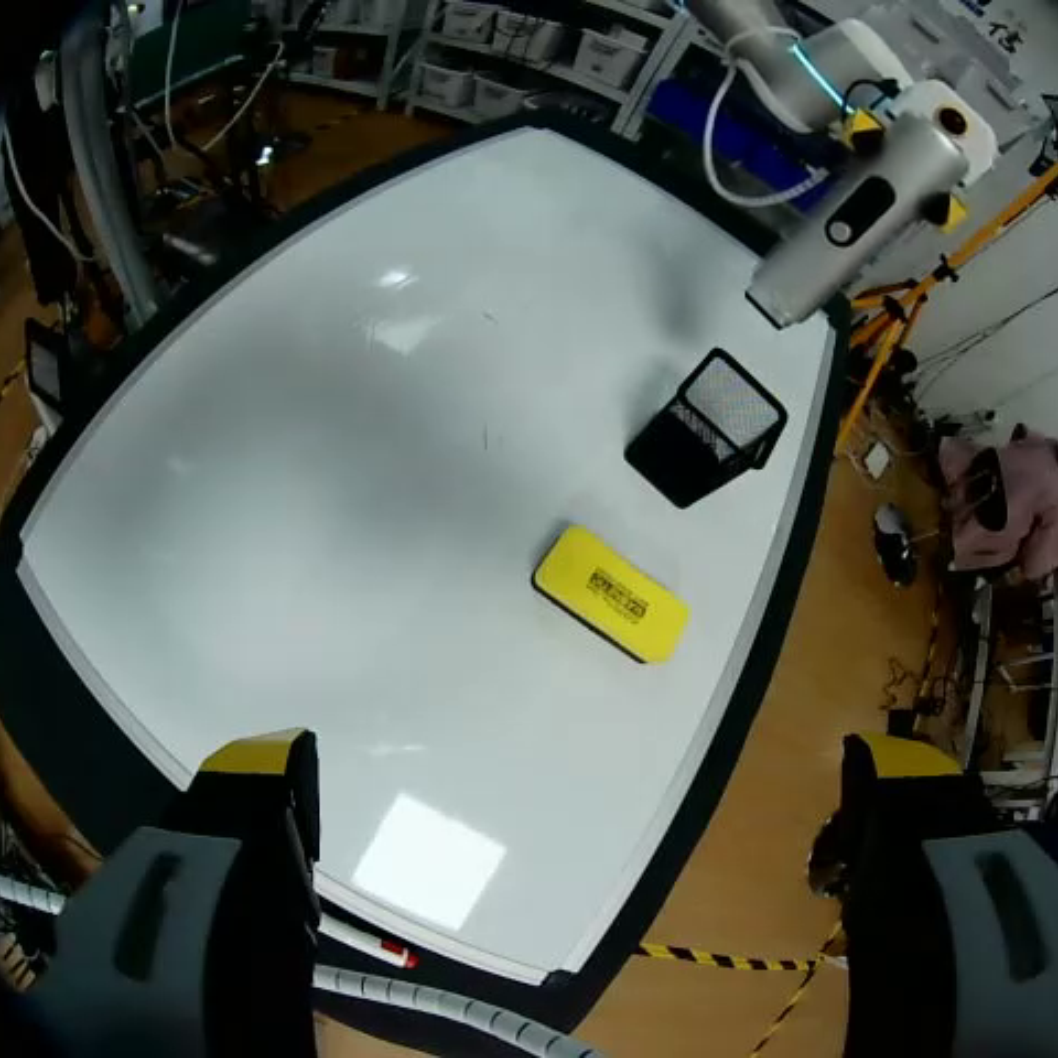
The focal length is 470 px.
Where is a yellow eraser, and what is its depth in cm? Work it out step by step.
Position in the image: (580, 574)
Opposite edges: (551, 551), (676, 645)
Span in pixels = sqrt((676 - 551)^2 + (645 - 551)^2) = 156 px
True span: about 11.0 cm
Depth = focal length * true span / span in pixels = 470 * 11.0 / 156 = 33.1 cm
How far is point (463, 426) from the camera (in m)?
0.34
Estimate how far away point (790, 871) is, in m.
1.13
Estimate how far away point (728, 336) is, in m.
0.48
